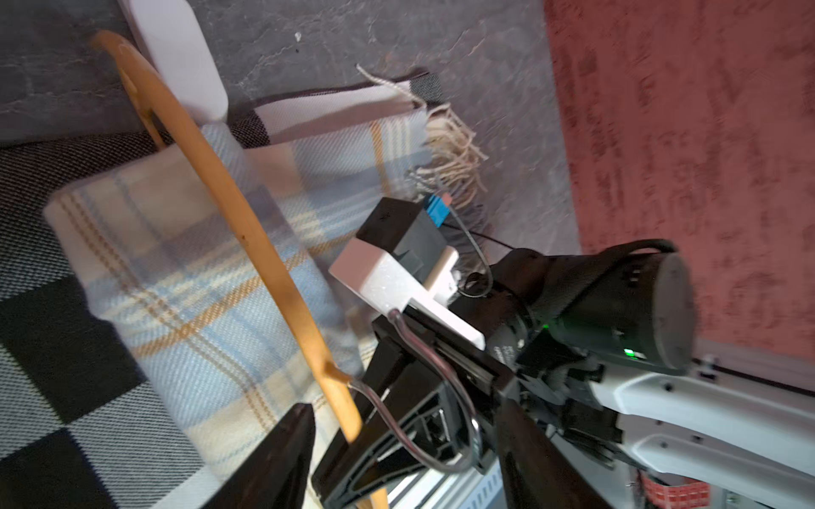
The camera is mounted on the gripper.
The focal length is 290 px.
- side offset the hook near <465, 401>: Right by 3.1 centimeters.
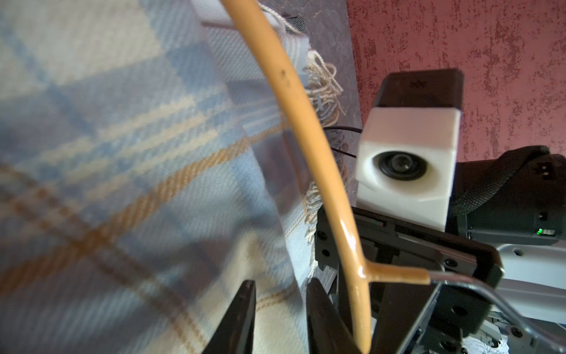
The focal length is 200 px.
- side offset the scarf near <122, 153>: Left by 5.1 centimeters.
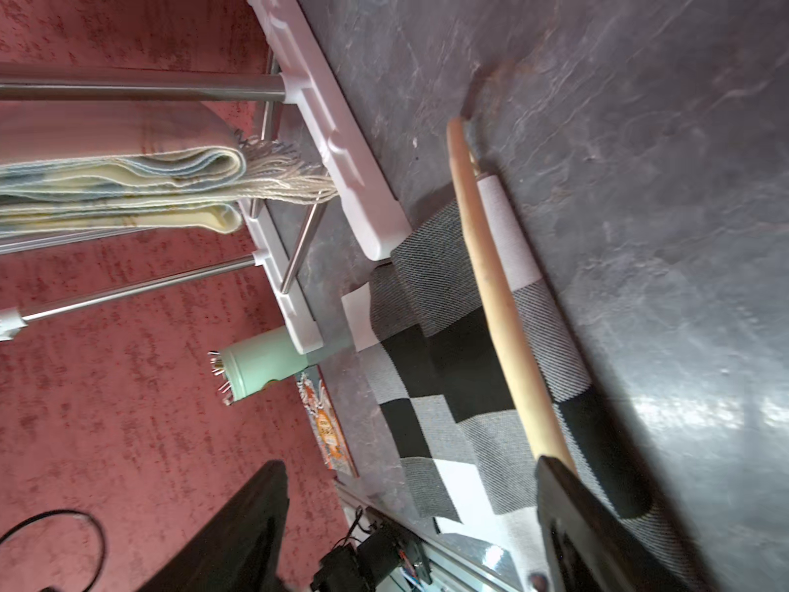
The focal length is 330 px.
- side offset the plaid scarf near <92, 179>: Left by 22.9 centimeters.
